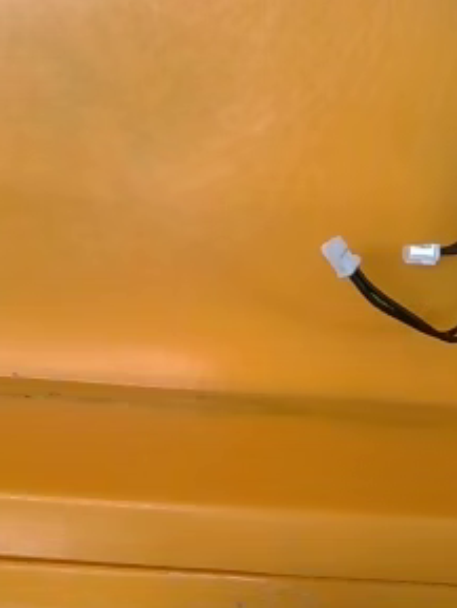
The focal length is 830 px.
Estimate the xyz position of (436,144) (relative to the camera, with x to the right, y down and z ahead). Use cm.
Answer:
(5.4, -4.1, 21.5)

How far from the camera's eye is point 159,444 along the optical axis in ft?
0.651

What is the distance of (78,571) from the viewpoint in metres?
0.174

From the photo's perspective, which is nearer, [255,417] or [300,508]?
[300,508]

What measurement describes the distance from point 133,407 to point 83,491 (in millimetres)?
48

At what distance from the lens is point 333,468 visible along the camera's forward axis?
0.190m

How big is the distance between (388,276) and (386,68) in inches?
2.08

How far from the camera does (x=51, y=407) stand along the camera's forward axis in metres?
0.219

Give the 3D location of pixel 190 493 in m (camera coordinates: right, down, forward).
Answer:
(-0.008, 0.041, 0.175)

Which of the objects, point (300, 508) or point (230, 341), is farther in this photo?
point (230, 341)

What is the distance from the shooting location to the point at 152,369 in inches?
9.08

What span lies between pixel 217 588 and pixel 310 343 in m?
0.077

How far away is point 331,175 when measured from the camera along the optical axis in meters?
0.218

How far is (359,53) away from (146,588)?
0.455ft

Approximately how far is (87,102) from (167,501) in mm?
106

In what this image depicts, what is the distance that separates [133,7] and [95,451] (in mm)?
110

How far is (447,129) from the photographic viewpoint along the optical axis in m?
0.214

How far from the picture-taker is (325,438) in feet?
0.682

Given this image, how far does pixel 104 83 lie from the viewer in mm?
218

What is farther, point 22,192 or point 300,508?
point 22,192

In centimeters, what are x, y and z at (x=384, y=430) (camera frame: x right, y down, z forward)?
(4.1, 3.3, 21.4)
